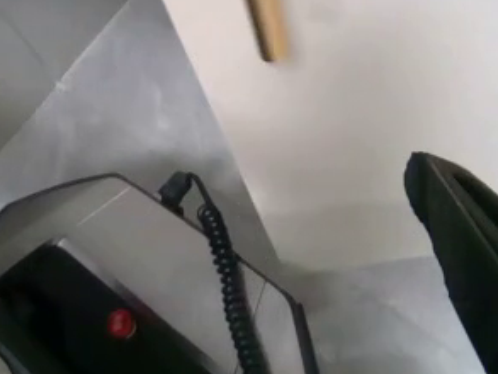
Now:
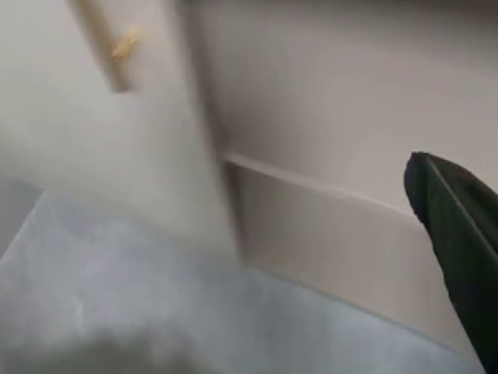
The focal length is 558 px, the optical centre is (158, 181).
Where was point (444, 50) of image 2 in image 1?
out of view
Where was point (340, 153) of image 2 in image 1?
out of view
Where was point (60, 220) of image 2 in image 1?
[152, 9]
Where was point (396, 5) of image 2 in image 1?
out of view
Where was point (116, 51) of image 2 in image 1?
out of view
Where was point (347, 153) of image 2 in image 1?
out of view
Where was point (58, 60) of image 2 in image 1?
out of view
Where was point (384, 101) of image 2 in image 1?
out of view
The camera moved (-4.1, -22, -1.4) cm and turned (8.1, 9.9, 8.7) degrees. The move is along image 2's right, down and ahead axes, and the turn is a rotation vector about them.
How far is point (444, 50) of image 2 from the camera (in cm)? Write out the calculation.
Match in image 1: out of view, so can't triangulate
Depth ≈ 55.0 cm
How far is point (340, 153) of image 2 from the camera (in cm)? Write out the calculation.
Match in image 1: out of view, so can't triangulate
Depth ≈ 52.3 cm
